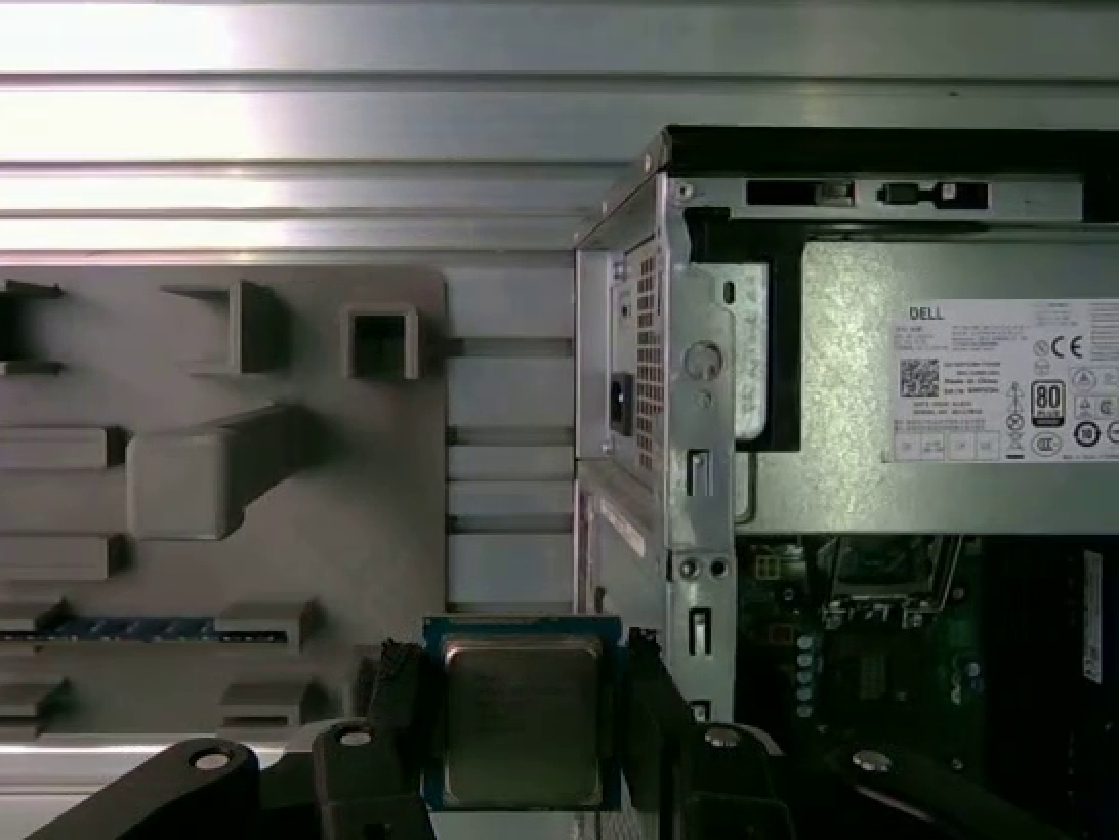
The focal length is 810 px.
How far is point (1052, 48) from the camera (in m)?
0.367
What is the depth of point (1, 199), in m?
0.363
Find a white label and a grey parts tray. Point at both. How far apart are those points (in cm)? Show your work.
White label: at (1001, 380), depth ≈ 20.8 cm
Grey parts tray: at (199, 449), depth ≈ 21.8 cm
Difference in the image plane ≈ 21.2 cm
Depth difference = 21.8 - 20.8 = 1.0 cm
Total distance = √(difference in the image plane² + depth difference²) = √(21.2² + 1.0²) = 21.2 cm
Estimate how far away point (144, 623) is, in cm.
35.0
